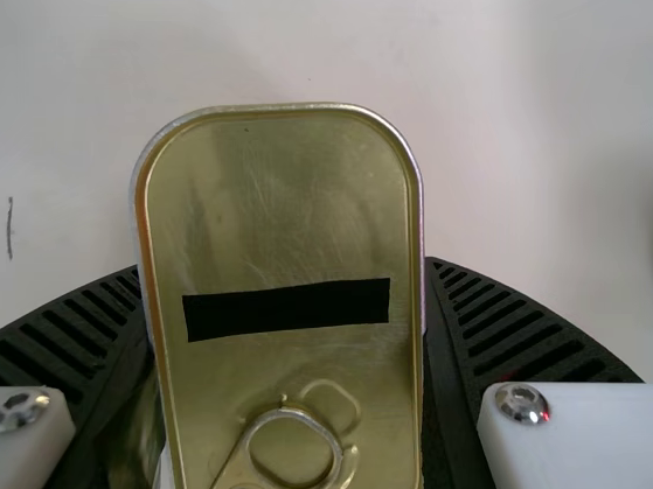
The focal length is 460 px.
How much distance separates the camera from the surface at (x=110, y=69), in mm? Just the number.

159

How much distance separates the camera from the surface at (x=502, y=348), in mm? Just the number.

85

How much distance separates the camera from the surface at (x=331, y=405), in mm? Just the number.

101

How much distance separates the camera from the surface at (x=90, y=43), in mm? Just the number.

157

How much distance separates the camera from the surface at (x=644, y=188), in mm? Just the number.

165

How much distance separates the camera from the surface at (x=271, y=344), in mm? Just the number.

98

